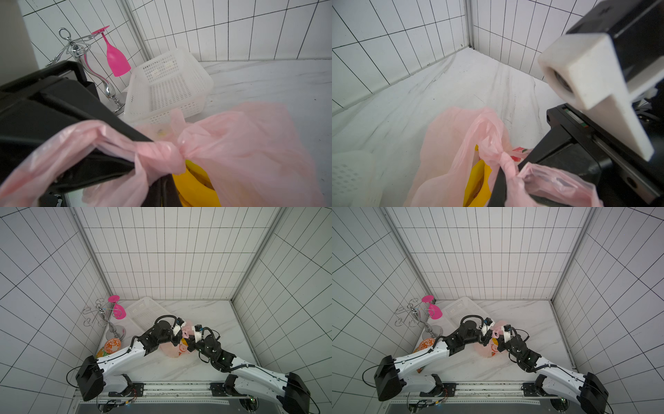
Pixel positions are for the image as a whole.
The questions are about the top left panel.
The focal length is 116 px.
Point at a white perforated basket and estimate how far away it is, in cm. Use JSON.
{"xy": [168, 85], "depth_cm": 55.9}
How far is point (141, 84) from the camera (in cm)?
55.1
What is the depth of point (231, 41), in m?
0.48
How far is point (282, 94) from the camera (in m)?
0.32
